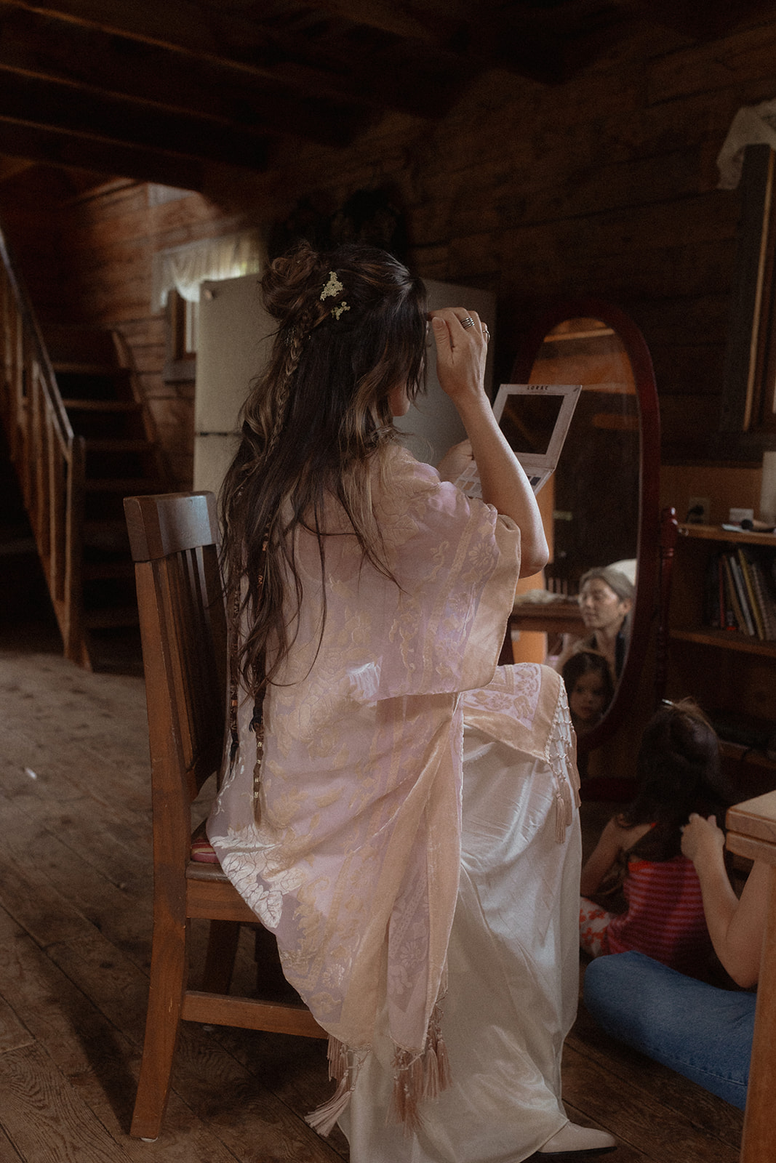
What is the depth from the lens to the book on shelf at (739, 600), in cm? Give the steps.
Edges: (727, 555), (745, 634)
True size across the view: about 23.2 cm
Apparent size = sqrt((745 - 727)^2 + (634 - 555)^2) = 81 px
Focal length: about 930 px
Distance from the camera = focal length * true size / apparent size = 930 * 23.2 / 81 = 266.4 cm
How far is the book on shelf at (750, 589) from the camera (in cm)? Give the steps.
Edges: (739, 549), (763, 639)
True size across the view: about 26.2 cm
Apparent size = sqrt((763 - 739)^2 + (639 - 549)^2) = 93 px
Distance from the camera = focal length * true size / apparent size = 930 * 26.2 / 93 = 262.0 cm
